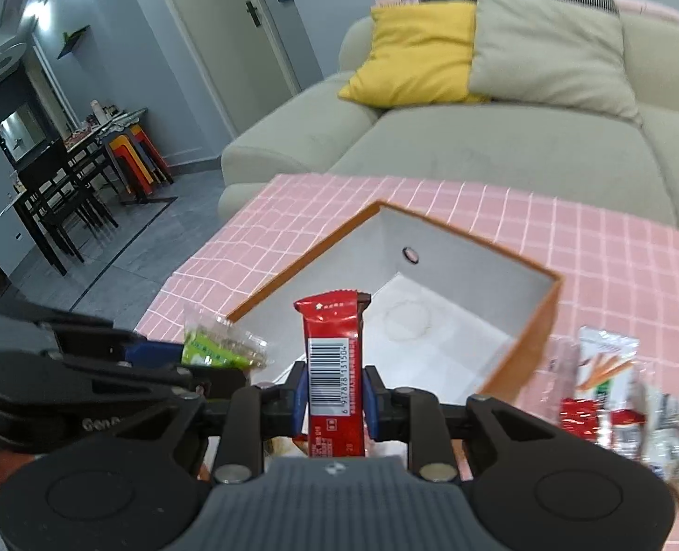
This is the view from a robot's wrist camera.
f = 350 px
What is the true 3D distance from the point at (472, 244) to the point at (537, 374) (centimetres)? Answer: 14.4 cm
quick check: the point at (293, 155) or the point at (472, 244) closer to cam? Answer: the point at (472, 244)
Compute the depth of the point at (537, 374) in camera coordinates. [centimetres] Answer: 29.1 cm
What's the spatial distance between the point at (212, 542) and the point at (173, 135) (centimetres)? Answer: 269.6 cm
